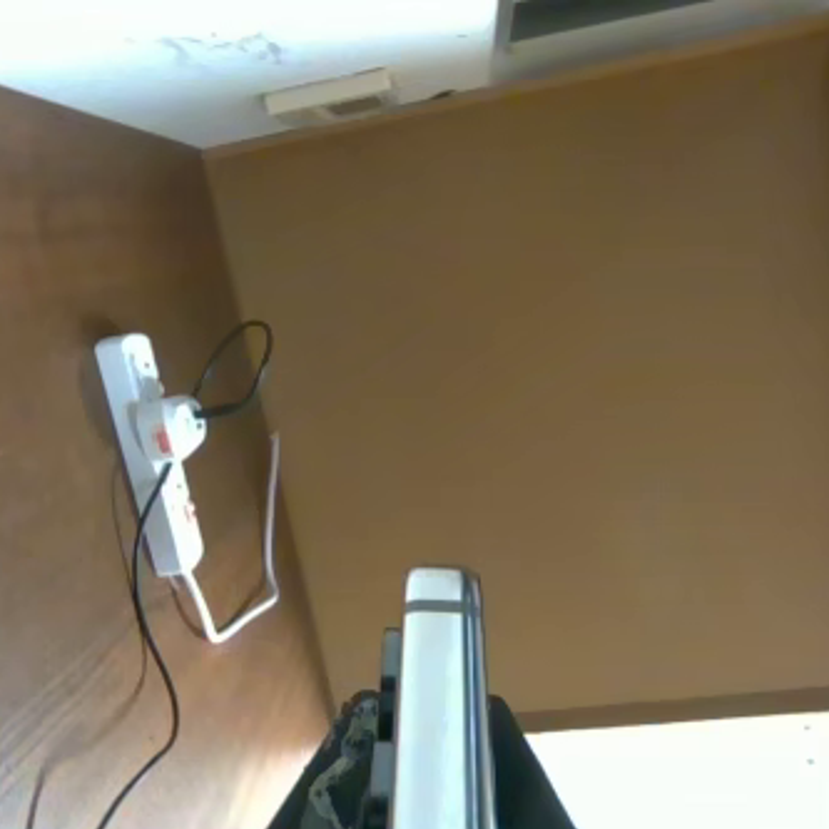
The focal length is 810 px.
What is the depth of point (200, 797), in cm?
70.2
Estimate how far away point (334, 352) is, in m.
1.034
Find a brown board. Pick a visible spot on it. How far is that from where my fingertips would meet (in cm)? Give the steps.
Where the fingertips would meet: pixel (435, 736), depth ≈ 9.5 cm
Brown board: pixel (558, 262), depth ≈ 97.8 cm
Forward = object depth - fingertip depth = 97.8 - 9.5 = 88.3 cm
Right of the fingertips ≈ 14.0 cm
Down from the fingertips ≈ -26.0 cm
Total distance = √(forward² + right² + down²) = √(88.3² + 14.0² + (-26.0)²) = 93.1 cm
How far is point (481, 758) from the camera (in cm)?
7.5
